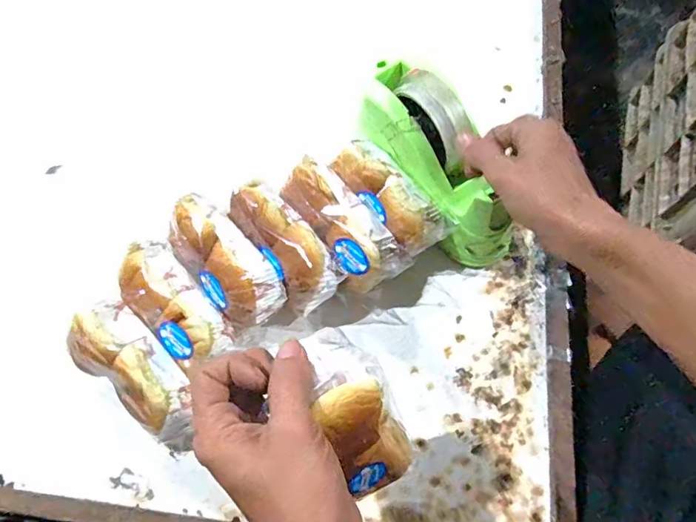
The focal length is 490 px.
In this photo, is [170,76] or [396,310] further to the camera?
[170,76]

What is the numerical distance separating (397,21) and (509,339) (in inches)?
16.05

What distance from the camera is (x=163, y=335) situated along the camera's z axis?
42.0 cm

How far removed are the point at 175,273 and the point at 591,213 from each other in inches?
13.15

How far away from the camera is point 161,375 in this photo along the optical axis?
1.305 ft

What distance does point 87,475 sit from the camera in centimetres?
43.4

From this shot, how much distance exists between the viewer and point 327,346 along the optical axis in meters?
0.47

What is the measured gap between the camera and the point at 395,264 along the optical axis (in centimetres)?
44.8

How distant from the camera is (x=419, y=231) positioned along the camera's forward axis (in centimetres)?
43.5

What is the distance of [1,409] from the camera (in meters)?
0.45

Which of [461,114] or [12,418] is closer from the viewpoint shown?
[461,114]

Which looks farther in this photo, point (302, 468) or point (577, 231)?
point (577, 231)

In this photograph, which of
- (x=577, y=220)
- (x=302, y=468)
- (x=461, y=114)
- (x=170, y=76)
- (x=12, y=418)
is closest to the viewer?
(x=302, y=468)

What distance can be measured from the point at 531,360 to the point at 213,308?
291 mm

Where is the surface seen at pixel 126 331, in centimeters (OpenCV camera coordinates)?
(-18.5, 5.9, 41.1)

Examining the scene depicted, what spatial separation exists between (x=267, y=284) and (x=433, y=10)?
42.2 centimetres

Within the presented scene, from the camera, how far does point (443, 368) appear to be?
0.46 m

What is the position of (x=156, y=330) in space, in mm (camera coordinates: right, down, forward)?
(-164, 59, 422)

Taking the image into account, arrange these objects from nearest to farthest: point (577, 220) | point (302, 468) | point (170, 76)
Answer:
point (302, 468), point (577, 220), point (170, 76)

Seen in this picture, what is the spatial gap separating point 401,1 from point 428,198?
0.32 metres

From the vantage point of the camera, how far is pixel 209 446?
9.99 inches

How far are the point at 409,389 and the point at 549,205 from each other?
0.21m

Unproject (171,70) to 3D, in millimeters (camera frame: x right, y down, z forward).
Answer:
(-208, -225, 581)
